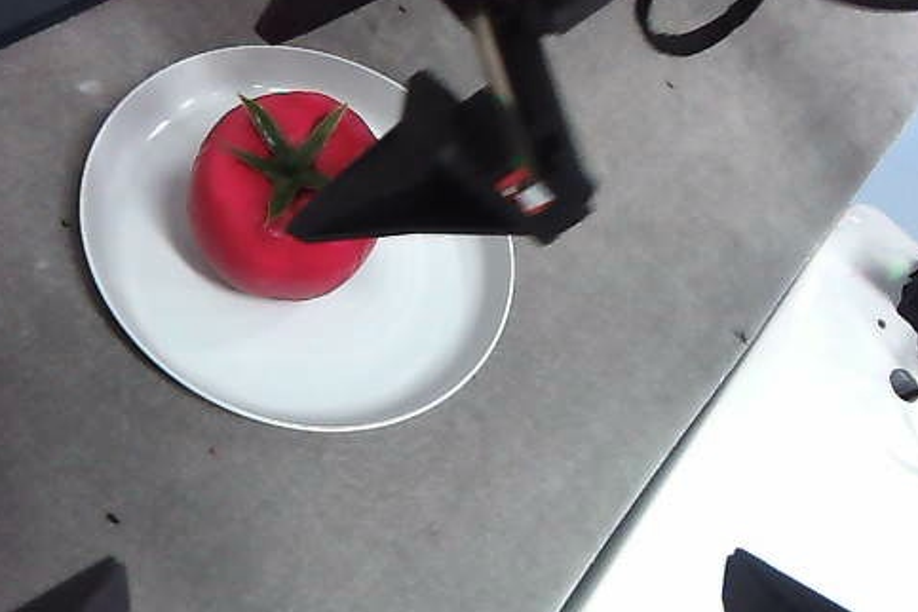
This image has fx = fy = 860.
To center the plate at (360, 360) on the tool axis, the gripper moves 3.1 cm left and 5.5 cm down.
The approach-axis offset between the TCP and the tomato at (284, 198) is 23.0 cm.
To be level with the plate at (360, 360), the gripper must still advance 24.5 cm.
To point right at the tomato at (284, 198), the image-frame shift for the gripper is up.
